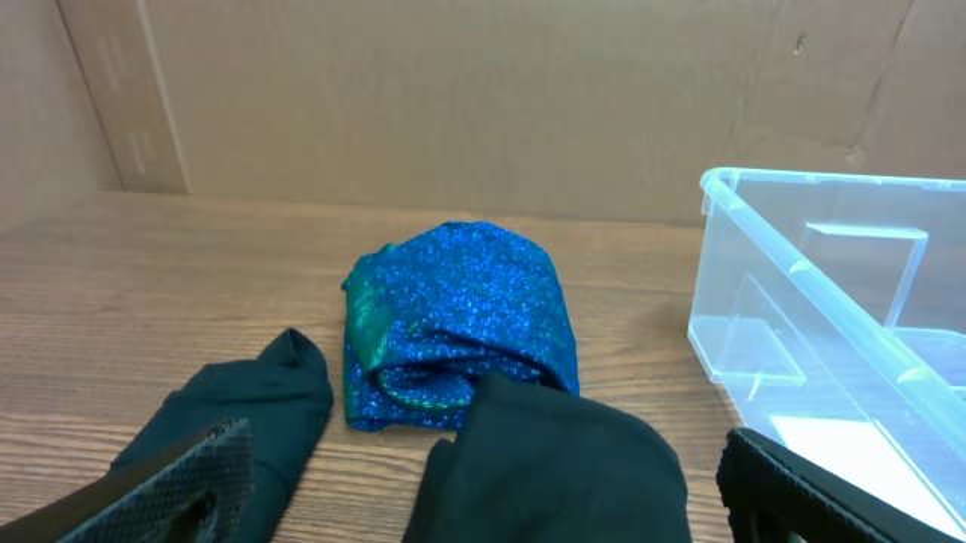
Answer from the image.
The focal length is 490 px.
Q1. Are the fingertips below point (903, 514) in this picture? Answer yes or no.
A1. No.

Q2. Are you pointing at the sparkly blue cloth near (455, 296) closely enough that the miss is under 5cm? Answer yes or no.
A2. no

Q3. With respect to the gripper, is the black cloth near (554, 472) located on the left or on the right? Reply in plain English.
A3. I'd say right.

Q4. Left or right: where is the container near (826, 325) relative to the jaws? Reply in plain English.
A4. Right, as far as I can tell.

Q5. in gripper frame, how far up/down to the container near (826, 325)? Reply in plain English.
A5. You'd move 5.1cm down.

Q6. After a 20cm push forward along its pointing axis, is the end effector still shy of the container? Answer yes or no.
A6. no

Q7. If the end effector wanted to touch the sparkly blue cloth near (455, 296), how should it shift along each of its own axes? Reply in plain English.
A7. It's 1.9cm left, 8.2cm down and 21.0cm forward.

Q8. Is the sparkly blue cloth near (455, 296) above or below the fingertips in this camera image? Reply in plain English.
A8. The sparkly blue cloth near (455, 296) appears above the fingertips in the camera image.

